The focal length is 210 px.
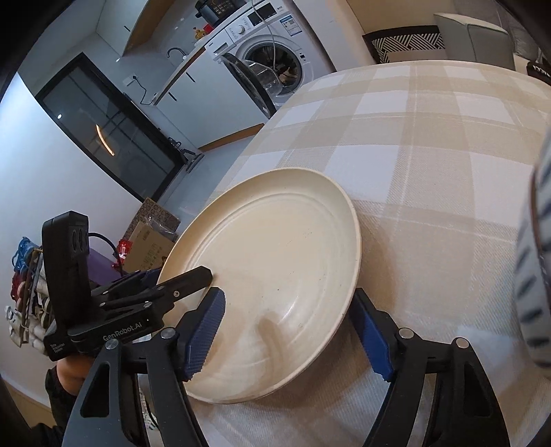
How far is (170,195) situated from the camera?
6.525 feet

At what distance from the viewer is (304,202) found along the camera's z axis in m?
0.170

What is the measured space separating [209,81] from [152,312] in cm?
167.7

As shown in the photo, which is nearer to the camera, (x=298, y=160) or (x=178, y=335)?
(x=178, y=335)

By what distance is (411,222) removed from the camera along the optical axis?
129 millimetres

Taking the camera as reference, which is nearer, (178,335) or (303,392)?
(178,335)

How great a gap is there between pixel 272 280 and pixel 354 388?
0.307 feet

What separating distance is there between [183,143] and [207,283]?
7.660 ft

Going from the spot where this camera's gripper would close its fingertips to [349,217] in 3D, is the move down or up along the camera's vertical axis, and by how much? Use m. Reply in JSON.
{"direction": "up", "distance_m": 0.050}

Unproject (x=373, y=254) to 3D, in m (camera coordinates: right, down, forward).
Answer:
(0.059, 0.011, 0.134)

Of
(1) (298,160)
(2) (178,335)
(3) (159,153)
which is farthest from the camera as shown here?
(3) (159,153)

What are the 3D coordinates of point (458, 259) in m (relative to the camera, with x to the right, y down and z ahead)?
(0.108, 0.013, 0.098)

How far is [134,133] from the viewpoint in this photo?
1547mm

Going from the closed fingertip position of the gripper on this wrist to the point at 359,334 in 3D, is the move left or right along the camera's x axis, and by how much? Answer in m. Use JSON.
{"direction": "right", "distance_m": 0.036}

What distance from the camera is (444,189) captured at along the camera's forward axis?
12.5cm

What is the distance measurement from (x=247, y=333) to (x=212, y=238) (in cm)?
12.0

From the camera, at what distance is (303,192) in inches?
6.87

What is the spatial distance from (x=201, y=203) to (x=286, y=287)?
1.442 m

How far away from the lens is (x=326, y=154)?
21.8 centimetres

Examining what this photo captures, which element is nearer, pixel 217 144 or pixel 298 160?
pixel 298 160

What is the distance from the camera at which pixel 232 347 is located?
134 mm

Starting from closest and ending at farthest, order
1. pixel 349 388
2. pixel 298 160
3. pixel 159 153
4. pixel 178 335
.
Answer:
1. pixel 178 335
2. pixel 349 388
3. pixel 298 160
4. pixel 159 153

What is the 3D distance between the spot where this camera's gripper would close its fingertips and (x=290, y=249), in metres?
0.040

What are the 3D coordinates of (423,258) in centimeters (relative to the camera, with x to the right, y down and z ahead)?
(8.7, 1.2, 11.3)

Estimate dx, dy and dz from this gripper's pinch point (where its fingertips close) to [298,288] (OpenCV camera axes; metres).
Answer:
(0.008, -0.004, 0.006)

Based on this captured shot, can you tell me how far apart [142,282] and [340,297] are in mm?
207

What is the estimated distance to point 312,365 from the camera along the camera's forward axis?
113 mm
